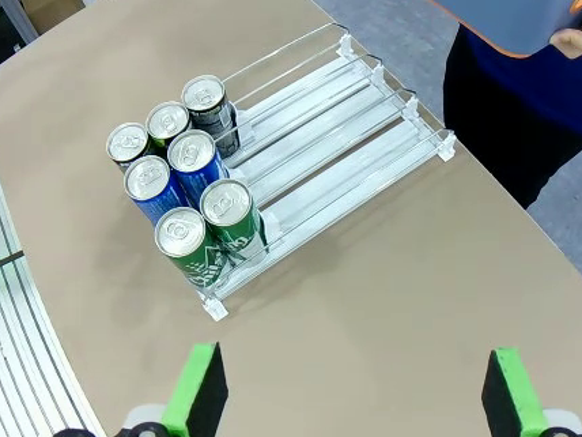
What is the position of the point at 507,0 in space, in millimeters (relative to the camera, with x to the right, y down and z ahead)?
(178, -185, 354)

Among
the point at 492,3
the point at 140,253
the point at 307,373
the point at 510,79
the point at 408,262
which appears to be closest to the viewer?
the point at 492,3

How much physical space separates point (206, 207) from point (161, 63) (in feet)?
1.26

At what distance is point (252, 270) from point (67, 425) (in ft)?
1.34

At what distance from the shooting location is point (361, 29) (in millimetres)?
1876

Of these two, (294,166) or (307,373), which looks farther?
(294,166)

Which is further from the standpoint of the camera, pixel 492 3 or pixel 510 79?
pixel 510 79

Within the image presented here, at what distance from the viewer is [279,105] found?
26.91 inches

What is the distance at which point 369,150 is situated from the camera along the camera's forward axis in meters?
0.64

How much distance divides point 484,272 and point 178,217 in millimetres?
362

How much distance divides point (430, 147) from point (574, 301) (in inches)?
10.94

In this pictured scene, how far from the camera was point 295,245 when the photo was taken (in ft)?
1.95

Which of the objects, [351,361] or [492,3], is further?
[351,361]

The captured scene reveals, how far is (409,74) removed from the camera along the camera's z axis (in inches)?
69.85

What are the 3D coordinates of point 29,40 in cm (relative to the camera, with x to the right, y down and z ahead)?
(-106.9, -70.5, 168.9)

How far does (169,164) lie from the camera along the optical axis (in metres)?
0.52

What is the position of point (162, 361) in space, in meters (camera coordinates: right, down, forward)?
(-0.157, 0.170, 0.560)

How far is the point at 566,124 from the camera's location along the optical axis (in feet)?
2.20

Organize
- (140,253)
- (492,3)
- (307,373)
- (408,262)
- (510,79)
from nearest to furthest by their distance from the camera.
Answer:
(492,3) < (307,373) < (408,262) < (140,253) < (510,79)

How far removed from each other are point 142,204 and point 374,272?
10.98 inches

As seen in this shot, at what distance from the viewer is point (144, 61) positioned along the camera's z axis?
755mm

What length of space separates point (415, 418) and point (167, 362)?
29.5 centimetres

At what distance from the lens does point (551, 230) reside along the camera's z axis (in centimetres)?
147.1
